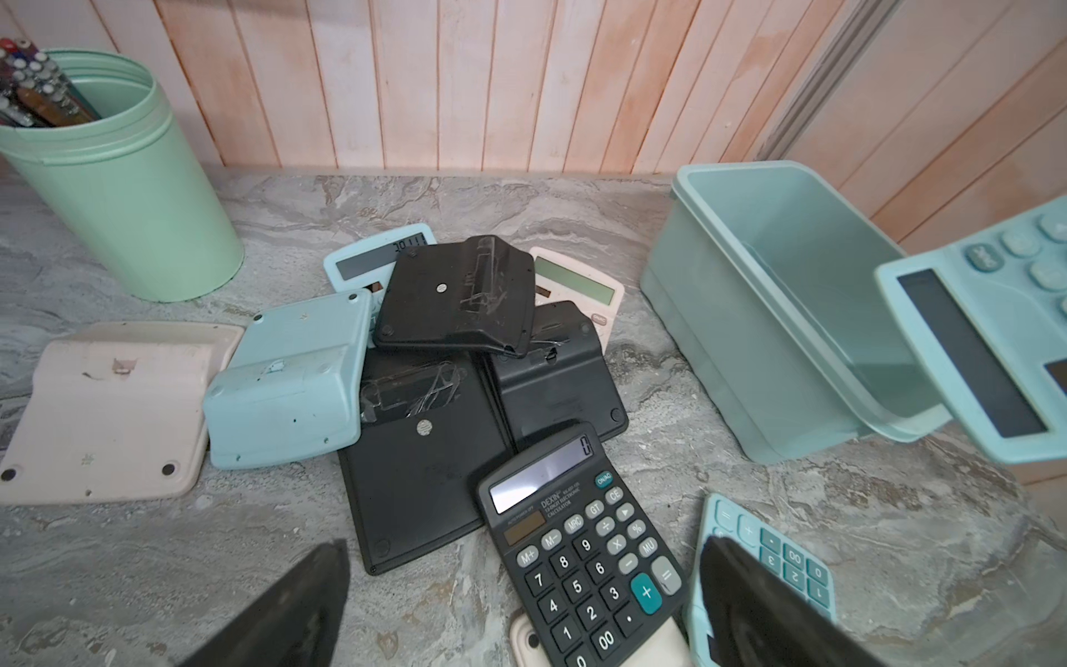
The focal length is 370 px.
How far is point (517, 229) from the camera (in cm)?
49.5
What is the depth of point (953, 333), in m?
0.205
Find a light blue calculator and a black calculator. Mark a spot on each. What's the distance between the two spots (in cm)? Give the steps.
Light blue calculator: at (953, 311), depth: about 20.8 cm
Black calculator: at (591, 563), depth: about 27.2 cm
Offset in the image plane: about 25.4 cm
Depth offset = 27.2 - 20.8 = 6.4 cm
Distance = sqrt(offset in the image plane^2 + depth offset^2) = sqrt(25.4^2 + 6.4^2) = 26.2 cm
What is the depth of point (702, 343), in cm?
38.7
